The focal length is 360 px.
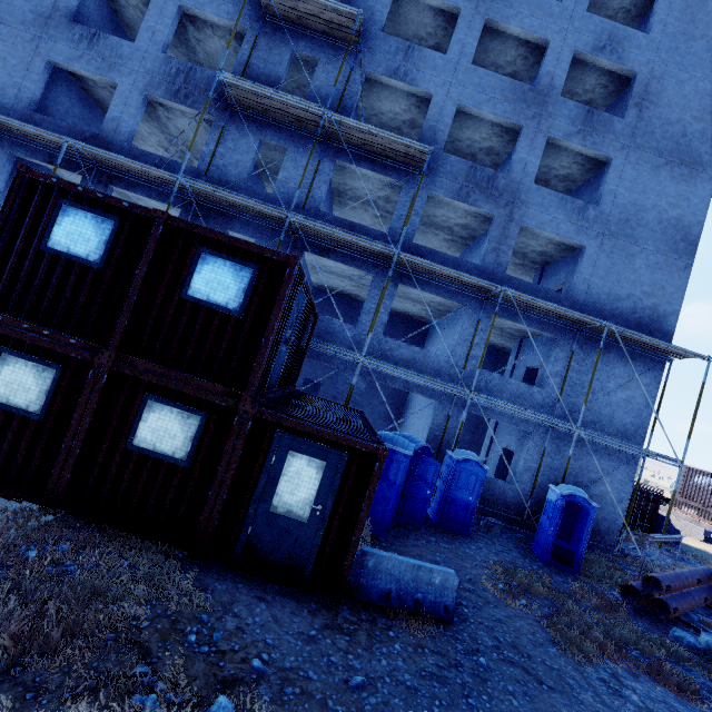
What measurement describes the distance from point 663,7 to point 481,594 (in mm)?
24138

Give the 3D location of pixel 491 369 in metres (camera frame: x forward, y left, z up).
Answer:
(22.44, -8.52, -0.88)

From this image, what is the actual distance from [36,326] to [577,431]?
49.3 ft

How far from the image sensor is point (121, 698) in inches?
133

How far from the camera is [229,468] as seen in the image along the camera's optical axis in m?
5.82

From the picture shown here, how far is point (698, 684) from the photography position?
695 centimetres

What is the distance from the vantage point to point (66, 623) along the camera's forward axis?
12.7 ft

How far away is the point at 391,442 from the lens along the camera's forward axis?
30.7 feet

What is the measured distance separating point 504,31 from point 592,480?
19.6 m

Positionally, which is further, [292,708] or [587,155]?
[587,155]

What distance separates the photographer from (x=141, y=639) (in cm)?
399

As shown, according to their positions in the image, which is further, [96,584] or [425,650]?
[425,650]

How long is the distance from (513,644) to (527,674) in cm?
67

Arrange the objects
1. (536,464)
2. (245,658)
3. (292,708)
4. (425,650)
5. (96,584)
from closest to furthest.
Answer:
(292,708)
(245,658)
(96,584)
(425,650)
(536,464)

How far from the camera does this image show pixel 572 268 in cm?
1600

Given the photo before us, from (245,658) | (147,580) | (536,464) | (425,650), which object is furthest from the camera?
(536,464)

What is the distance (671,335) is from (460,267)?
364 inches

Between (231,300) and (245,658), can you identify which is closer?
(245,658)

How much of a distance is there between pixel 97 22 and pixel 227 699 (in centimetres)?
2449

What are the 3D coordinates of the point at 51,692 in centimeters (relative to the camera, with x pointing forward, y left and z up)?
(324, 277, -306)

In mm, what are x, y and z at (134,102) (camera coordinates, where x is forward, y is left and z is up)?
(14148, 8821, 10059)

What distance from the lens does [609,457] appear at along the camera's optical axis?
14344mm

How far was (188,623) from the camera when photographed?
4.47 meters
